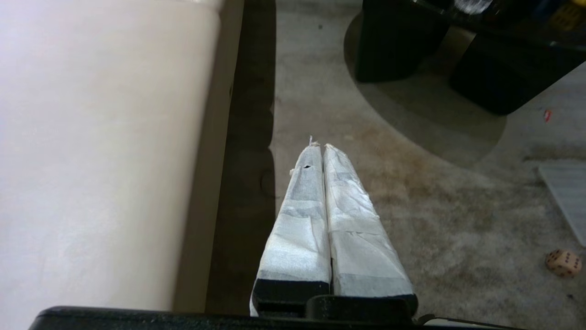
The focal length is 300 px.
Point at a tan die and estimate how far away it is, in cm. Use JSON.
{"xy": [563, 262], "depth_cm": 71.9}
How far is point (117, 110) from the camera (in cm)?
35.5
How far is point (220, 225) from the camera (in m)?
0.75
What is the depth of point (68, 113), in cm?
34.3
